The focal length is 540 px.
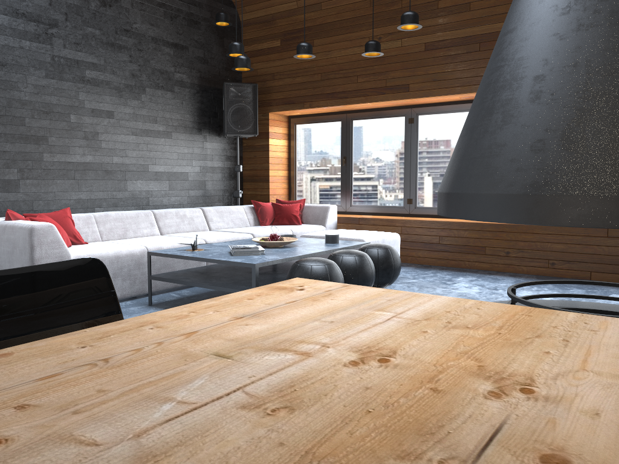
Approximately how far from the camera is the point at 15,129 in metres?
5.21

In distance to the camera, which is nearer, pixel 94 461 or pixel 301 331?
pixel 94 461

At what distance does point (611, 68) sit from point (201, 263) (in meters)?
4.07

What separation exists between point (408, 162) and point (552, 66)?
532 cm

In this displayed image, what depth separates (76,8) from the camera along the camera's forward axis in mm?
5660

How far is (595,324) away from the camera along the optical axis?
940 millimetres

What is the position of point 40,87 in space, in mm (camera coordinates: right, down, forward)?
(-2707, -1438, 5388)

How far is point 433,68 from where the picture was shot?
242 inches

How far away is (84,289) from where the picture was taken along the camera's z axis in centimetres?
103

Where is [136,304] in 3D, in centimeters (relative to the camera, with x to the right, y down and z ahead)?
(-138, 59, 427)

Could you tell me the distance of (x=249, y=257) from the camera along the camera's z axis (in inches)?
153

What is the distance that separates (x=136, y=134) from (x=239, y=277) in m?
3.05

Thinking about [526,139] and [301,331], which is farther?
[526,139]

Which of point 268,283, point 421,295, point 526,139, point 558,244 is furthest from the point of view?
point 558,244

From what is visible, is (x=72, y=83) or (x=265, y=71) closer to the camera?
(x=72, y=83)

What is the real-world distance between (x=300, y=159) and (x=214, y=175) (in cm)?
130

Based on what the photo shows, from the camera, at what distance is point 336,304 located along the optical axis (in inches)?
43.0

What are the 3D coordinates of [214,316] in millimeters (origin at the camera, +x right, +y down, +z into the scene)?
(-176, 159, 993)

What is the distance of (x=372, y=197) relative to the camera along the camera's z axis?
23.8 ft

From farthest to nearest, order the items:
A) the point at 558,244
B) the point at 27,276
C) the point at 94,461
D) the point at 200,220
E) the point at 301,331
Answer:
the point at 200,220
the point at 558,244
the point at 27,276
the point at 301,331
the point at 94,461

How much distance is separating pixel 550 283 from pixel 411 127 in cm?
481

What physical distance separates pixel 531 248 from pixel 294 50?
3.98 m

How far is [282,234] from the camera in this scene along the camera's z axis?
6.04m
